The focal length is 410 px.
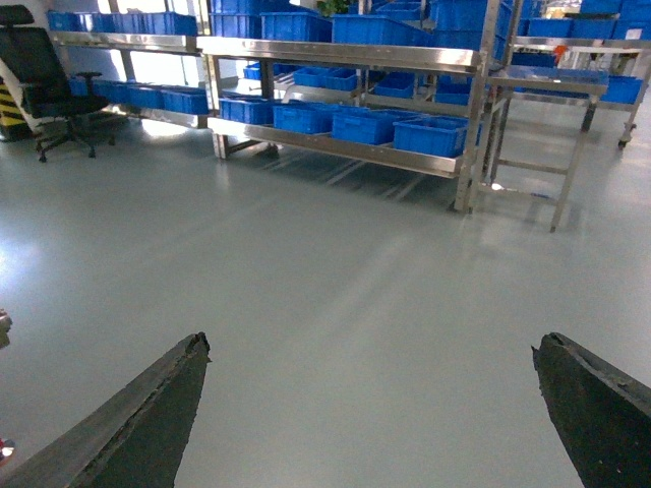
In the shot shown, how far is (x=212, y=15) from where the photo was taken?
2.642 meters

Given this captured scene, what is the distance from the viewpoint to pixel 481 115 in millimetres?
2273

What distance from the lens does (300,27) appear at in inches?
92.27

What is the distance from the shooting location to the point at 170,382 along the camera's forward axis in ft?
0.261

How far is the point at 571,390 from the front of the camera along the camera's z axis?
3.41 inches

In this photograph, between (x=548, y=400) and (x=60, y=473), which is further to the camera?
(x=548, y=400)

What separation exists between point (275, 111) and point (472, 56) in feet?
4.155

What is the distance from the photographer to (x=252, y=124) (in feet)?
9.188

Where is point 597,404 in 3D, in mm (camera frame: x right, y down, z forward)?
(52, 30, 80)

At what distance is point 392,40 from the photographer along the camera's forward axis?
7.373 ft

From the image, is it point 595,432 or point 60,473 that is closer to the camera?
point 60,473

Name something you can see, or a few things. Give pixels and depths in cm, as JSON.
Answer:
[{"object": "bins", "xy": [432, 134], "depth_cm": 222.0}]

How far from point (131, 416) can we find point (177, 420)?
0.050 ft

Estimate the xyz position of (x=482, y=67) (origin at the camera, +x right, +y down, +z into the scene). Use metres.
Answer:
(0.747, -0.923, 2.029)

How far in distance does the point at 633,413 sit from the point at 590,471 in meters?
0.018

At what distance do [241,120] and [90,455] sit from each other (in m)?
2.998

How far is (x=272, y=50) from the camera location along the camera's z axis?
2494 millimetres

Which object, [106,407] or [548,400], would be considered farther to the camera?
[548,400]
